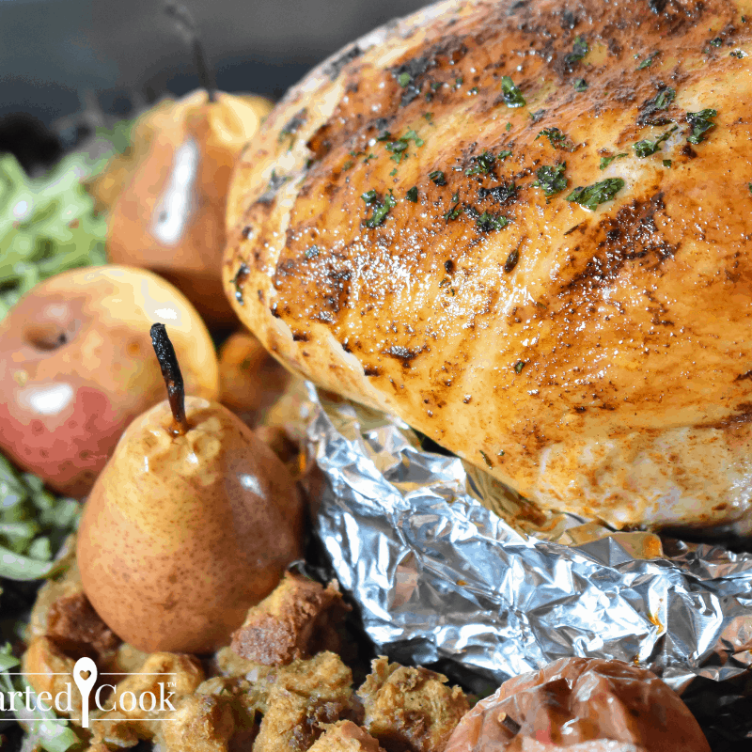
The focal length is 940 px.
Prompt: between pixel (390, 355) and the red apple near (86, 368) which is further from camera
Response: red apple near (86, 368)

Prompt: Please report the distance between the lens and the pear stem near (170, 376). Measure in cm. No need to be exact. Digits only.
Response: 21

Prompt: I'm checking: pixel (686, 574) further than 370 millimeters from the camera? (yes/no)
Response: no

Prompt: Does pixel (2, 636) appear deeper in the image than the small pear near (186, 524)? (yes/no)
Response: yes

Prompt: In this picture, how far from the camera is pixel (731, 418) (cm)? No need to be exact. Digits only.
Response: 20

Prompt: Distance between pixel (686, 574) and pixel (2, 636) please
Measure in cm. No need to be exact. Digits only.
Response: 18

